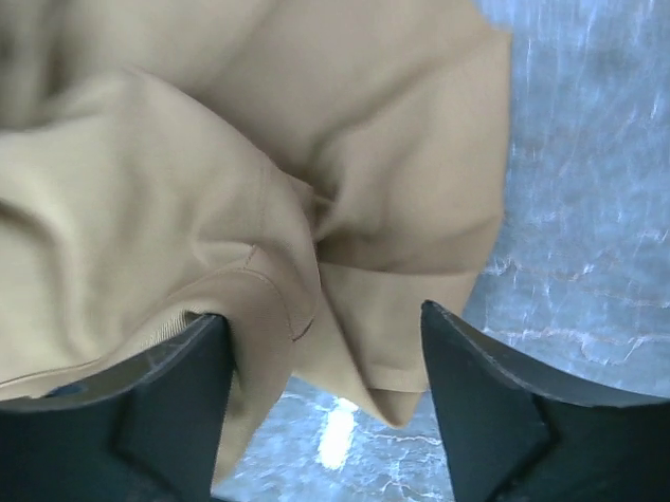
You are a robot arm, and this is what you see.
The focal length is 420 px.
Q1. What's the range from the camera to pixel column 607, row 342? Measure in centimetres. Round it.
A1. 25 cm.

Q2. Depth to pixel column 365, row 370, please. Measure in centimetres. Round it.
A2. 22 cm.

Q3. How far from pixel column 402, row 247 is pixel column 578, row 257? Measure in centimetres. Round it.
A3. 11 cm.

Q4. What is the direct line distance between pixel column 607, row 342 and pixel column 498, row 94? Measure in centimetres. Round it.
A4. 16 cm.

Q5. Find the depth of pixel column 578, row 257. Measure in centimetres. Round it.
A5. 24 cm.

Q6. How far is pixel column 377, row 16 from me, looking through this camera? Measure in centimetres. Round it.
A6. 22 cm.

